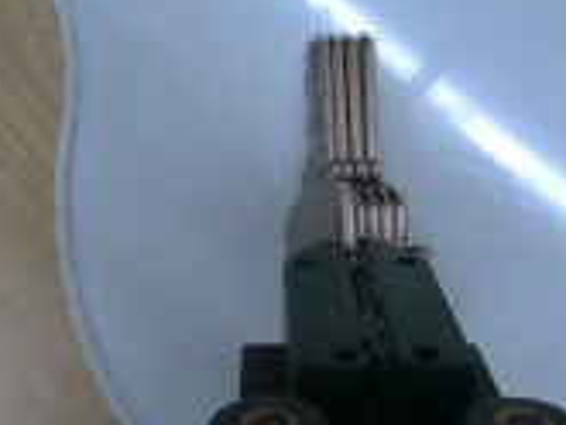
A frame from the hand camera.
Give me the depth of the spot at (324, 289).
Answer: 10.4 centimetres.
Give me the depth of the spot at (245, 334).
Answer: 15.9 centimetres.
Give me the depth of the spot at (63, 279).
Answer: 16.1 centimetres.
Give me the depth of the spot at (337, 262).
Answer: 12.0 centimetres.
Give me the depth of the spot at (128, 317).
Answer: 16.2 centimetres.
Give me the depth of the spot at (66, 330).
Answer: 17.4 centimetres.
